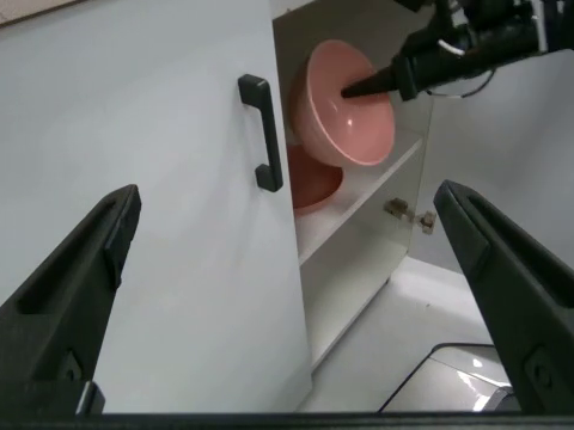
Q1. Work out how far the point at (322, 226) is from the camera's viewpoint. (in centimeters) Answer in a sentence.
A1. From the lens, the point at (322, 226) is about 55.5 cm away.

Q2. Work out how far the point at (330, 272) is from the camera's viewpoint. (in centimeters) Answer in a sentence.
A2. From the lens, the point at (330, 272) is about 84.0 cm away.

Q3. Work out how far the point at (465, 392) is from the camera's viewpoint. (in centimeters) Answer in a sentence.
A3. From the lens, the point at (465, 392) is about 76.0 cm away.

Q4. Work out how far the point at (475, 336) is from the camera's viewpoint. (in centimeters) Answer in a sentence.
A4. From the lens, the point at (475, 336) is about 85.0 cm away.

